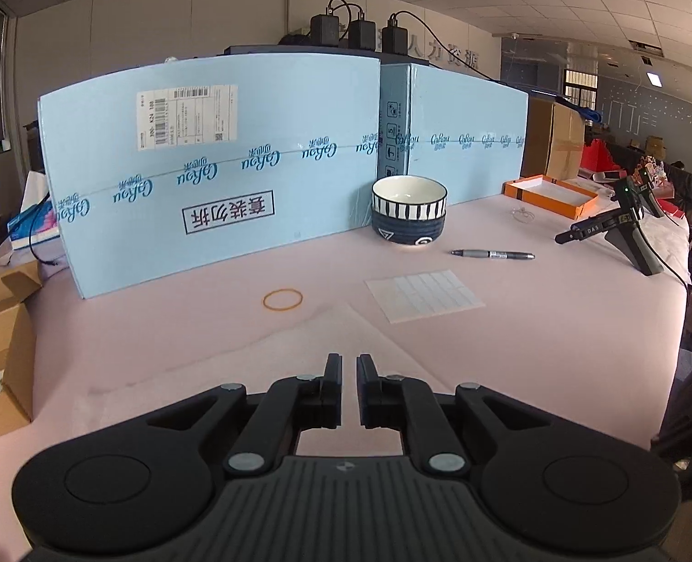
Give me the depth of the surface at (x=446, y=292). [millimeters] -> Around 400 millimeters
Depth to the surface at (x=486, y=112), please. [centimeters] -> Around 64.0 centimeters
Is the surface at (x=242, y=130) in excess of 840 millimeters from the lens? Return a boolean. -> False
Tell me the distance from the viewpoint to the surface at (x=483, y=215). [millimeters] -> Around 648 millimeters
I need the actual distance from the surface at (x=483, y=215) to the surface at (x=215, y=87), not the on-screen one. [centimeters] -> Around 53.9 centimeters
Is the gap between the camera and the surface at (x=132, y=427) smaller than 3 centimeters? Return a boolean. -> False
